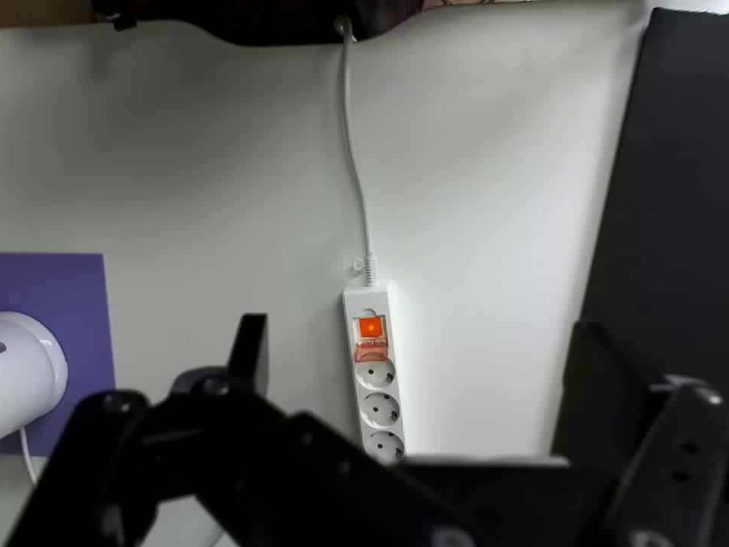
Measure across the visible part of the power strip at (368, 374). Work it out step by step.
True size ≈ 4.4 cm
Edges: (353, 376), (396, 372)
Size in pixels = √((396 - 353)² + (376 - 372)²) = 43 px
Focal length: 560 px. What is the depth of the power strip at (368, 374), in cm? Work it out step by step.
Depth = focal length × true size / size in pixels = 560 × 4.4 / 43 = 57.3 cm
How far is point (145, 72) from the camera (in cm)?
58.7
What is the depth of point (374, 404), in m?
0.58
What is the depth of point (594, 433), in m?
0.56
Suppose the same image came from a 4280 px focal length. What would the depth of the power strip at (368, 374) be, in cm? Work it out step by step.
Depth = focal length × true size / size in pixels = 4280 × 4.4 / 43 = 438.0 cm
